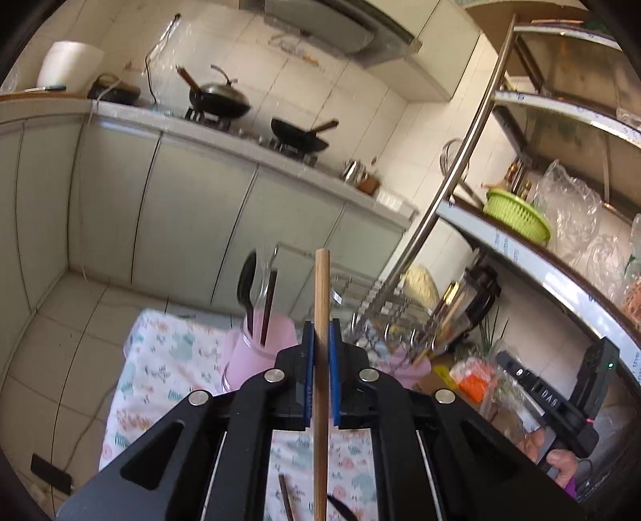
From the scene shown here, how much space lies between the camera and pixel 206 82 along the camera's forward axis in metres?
0.970

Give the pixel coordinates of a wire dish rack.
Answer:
(384,308)

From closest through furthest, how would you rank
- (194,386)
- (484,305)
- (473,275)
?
1. (194,386)
2. (484,305)
3. (473,275)

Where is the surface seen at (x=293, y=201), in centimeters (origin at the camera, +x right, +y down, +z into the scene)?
(-11.2, -24.4, 94.5)

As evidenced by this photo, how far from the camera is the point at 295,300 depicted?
1.206m

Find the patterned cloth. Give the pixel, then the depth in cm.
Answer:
(168,360), 29.7 cm

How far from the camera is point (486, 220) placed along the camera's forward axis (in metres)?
0.453

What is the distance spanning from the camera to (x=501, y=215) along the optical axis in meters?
0.457

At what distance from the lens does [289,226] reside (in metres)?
0.993

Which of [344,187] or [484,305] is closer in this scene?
[484,305]

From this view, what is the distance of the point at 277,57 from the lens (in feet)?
3.354

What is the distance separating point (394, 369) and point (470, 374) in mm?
422

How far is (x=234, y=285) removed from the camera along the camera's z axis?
1051mm

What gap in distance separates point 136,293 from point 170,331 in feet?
2.728

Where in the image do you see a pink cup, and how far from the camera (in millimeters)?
[261, 353], 226 millimeters

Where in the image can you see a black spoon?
(246, 280)

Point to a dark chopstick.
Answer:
(286,501)

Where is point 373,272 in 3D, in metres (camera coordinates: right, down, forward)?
(0.269, 0.044, 1.268)

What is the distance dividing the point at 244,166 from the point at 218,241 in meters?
0.313

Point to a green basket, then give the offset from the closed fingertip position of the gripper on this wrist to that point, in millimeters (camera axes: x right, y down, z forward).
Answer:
(516, 215), offset (442, -146, 293)

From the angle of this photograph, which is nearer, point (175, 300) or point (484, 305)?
point (484, 305)

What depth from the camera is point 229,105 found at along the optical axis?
851 mm

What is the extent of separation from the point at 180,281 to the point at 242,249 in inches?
12.68
